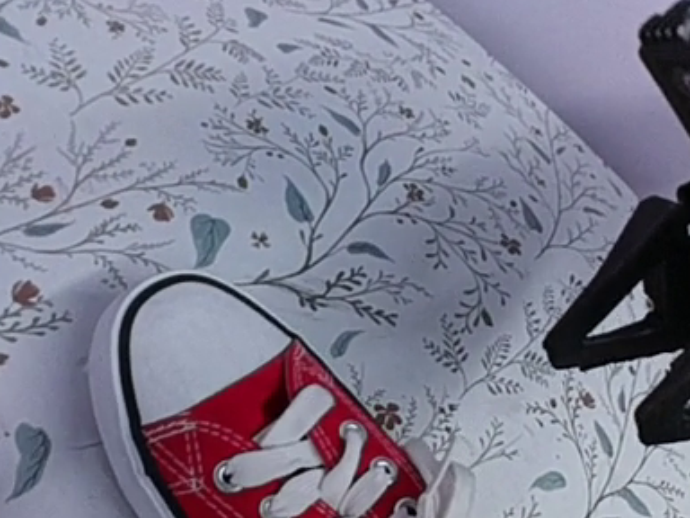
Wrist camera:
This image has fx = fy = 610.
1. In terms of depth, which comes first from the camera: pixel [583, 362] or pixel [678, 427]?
pixel [678, 427]
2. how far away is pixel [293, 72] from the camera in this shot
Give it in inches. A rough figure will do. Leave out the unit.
16
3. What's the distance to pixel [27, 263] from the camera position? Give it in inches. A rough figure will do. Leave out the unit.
9
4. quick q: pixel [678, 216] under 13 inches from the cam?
yes
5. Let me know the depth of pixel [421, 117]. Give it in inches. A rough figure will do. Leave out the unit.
18
